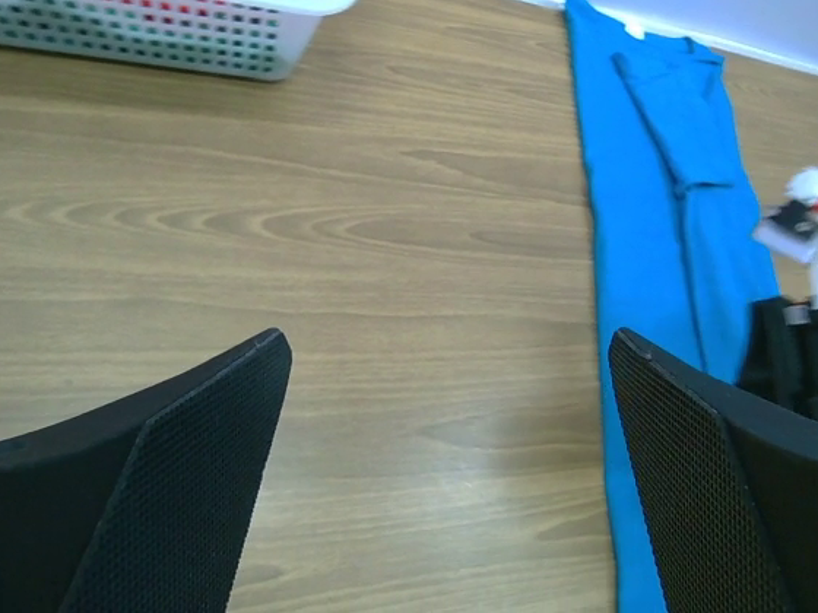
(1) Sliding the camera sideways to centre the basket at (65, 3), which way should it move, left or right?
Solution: Left.
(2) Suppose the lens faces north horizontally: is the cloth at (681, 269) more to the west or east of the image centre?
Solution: East.
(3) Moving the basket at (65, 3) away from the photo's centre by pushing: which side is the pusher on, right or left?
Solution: Right.
